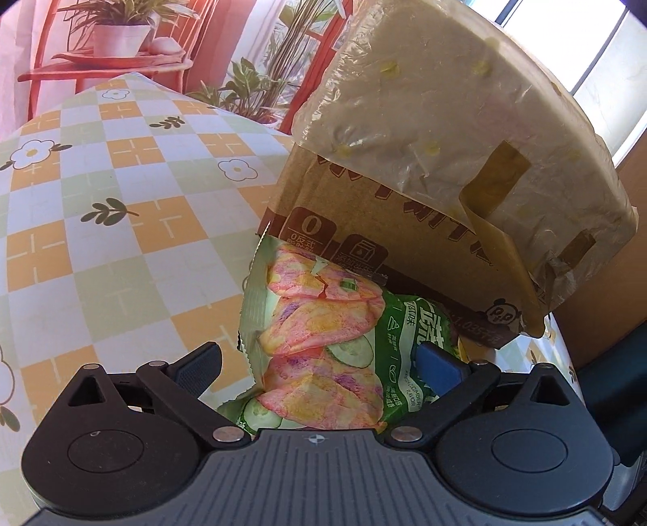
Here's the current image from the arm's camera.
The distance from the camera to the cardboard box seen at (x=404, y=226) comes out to 20.6 cm.
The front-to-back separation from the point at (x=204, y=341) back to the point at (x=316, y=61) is 64.7 cm.
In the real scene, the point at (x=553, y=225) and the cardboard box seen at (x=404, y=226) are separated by 12.1 cm, point to point.
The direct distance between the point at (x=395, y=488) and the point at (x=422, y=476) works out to 0.7 cm.
